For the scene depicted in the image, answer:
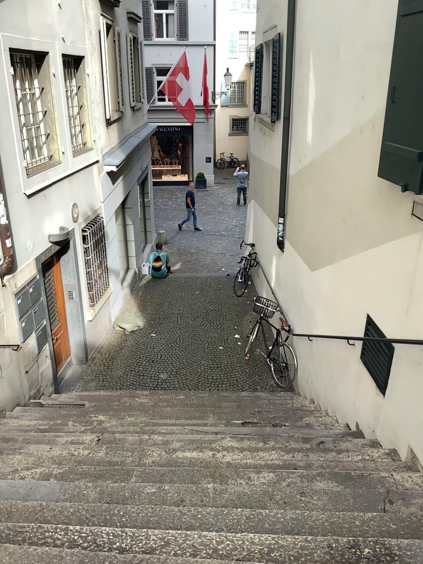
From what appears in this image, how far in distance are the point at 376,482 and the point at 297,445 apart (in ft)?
3.07

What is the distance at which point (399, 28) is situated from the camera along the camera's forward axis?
10.1 feet

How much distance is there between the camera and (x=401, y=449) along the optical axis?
3375 millimetres

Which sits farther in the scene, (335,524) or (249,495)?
(249,495)

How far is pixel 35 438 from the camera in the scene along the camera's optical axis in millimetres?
3891

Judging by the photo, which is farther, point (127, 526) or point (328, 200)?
point (328, 200)

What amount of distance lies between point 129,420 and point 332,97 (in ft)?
11.8

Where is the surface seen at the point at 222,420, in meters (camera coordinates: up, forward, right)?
(-1.42, 4.60, 0.12)

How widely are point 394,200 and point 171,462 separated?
2.50 meters

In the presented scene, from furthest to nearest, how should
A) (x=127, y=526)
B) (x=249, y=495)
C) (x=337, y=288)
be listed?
1. (x=337, y=288)
2. (x=249, y=495)
3. (x=127, y=526)

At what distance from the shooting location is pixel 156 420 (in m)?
4.60

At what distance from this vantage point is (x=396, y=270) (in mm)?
3553

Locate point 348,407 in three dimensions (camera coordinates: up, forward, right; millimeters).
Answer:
(-1269, 4512, 1325)

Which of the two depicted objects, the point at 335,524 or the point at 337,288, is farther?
the point at 337,288

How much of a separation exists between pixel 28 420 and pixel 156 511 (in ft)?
9.01

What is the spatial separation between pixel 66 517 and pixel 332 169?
369cm

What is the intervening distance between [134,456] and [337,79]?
356 cm

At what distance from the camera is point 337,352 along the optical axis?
473 cm

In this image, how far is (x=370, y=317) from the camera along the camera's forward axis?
3.97 meters

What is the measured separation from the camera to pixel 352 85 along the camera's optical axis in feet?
13.2

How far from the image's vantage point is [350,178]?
14.0 feet

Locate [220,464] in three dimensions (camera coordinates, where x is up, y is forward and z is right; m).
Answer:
(-1.24, 3.08, 0.06)

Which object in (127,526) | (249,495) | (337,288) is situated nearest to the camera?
(127,526)
